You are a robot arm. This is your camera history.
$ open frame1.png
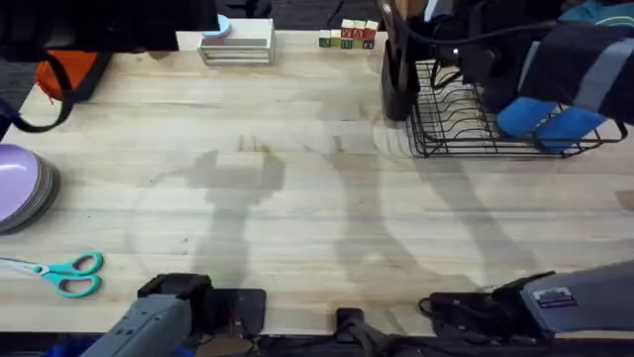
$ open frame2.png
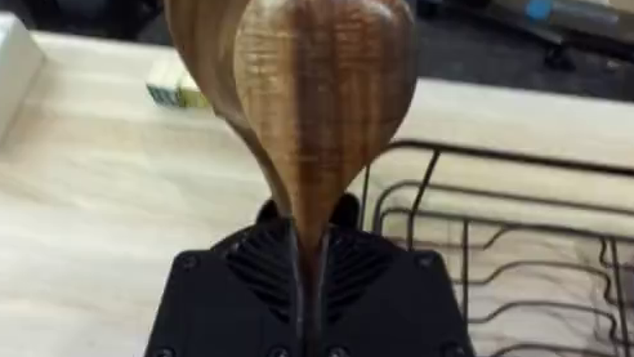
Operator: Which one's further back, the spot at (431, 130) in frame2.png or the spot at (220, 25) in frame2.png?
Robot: the spot at (431, 130) in frame2.png
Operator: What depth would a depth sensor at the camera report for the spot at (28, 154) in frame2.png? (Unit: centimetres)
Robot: around 40.8 cm
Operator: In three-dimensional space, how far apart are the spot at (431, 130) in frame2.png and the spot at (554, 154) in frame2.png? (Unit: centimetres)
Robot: around 10.8 cm
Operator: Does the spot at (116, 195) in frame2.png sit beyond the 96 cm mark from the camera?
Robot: no
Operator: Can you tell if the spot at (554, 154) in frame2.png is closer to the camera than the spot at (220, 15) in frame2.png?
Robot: no
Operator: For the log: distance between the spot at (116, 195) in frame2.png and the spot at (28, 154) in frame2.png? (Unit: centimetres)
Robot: around 9.3 cm
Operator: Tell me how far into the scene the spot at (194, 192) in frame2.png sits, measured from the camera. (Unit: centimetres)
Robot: around 39.4 cm
